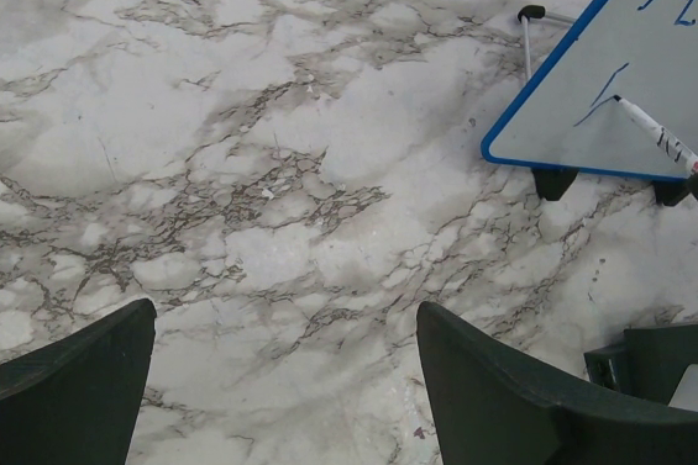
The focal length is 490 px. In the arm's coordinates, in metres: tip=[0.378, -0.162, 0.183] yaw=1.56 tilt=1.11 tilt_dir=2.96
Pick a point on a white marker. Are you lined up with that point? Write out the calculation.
White marker: pixel (661, 135)
Going straight down, the gripper lands at: (212, 333)
Gap right in the picture ≈ 0.268 m
Gap up in the picture ≈ 0.124 m
Picture right, in the arm's axes = (cos(yaw), sin(yaw)) = (cos(1.56), sin(1.56)) = (0.011, 1.000)
Picture up, in the arm's axes = (-sin(yaw), cos(yaw)) = (-1.000, 0.011)
Move = gap right · picture right + gap up · picture up = 0.268 · (0.011, 1.000) + 0.124 · (-1.000, 0.011) = (-0.121, 0.269) m
New position = tip + move = (0.378, -0.162) + (-0.121, 0.269) = (0.257, 0.107) m
Distance to move = √((-0.121)² + 0.269²) = 0.295 m
Lined up (within 0.02 m)? 0.295 ≥ 0.02, so no
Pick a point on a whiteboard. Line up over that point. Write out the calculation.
Whiteboard: pixel (630, 47)
Going straight down, the gripper lands at: (212, 333)
Gap right in the picture ≈ 0.227 m
Gap up in the picture ≈ 0.167 m
Picture right, in the arm's axes = (cos(yaw), sin(yaw)) = (cos(1.56), sin(1.56)) = (0.011, 1.000)
Picture up, in the arm's axes = (-sin(yaw), cos(yaw)) = (-1.000, 0.011)
Move = gap right · picture right + gap up · picture up = 0.227 · (0.011, 1.000) + 0.167 · (-1.000, 0.011) = (-0.165, 0.229) m
New position = tip + move = (0.378, -0.162) + (-0.165, 0.229) = (0.213, 0.067) m
Distance to move = √((-0.165)² + 0.229²) = 0.282 m
Lined up before the move (within 0.02 m)? 0.282 ≥ 0.02, so no
